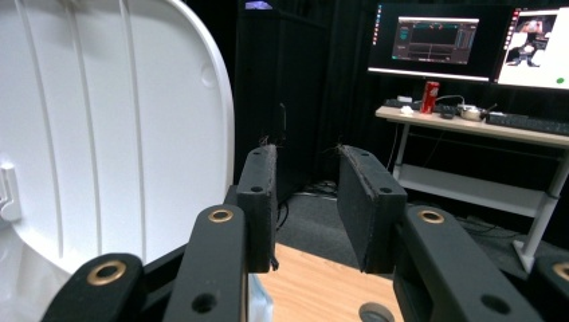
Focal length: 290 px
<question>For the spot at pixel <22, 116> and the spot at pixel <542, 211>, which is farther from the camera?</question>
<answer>The spot at pixel <542, 211></answer>
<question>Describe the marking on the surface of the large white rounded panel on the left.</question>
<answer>It has several long, roughly vertical ridges or grooves running along it.</answer>
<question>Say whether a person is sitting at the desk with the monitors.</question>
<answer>No, nobody is sitting there.</answer>
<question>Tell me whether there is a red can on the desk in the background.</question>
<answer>Yes, there is.</answer>
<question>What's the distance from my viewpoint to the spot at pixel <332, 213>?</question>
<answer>1.865m</answer>
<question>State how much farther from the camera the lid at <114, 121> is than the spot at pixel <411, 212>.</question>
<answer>0.077m</answer>
